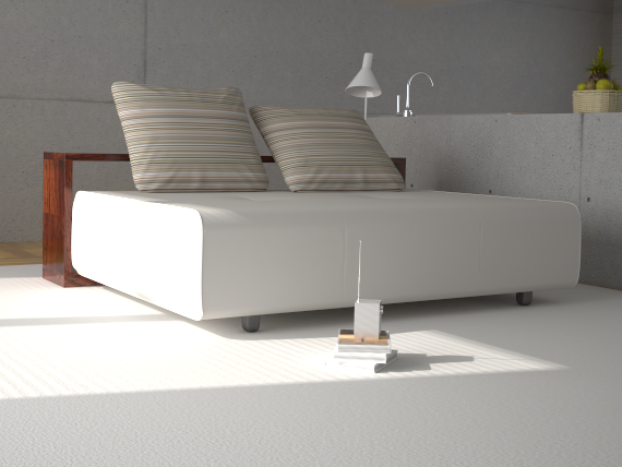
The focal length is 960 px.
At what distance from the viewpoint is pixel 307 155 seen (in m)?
5.48

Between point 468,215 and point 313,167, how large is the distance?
1209 mm

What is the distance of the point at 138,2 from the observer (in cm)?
771

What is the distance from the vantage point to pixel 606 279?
558 centimetres

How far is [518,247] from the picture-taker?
469 centimetres

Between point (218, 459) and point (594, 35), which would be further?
point (594, 35)

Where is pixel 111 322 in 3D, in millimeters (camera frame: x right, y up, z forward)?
(-863, -384, 4224)

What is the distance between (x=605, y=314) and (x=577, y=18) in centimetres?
642

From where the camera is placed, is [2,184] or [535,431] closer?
[535,431]

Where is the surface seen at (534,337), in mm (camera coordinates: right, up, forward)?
(938, -436, 4065)

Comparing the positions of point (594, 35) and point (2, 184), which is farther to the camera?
point (594, 35)

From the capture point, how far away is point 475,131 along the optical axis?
6498 mm

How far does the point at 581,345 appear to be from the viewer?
3927mm

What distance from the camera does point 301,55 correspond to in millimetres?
8547

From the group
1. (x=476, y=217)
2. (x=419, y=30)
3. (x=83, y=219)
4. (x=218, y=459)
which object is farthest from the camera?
(x=419, y=30)

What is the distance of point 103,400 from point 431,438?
101 centimetres

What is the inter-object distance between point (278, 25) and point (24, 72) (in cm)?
227

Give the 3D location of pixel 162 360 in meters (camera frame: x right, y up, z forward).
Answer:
(-0.54, -0.46, 3.52)

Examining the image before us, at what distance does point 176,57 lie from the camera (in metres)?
7.93

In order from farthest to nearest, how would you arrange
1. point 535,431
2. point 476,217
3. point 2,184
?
point 2,184 → point 476,217 → point 535,431

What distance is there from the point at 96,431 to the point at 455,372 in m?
1.33

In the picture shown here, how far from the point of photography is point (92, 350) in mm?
3655

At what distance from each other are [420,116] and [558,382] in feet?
13.6
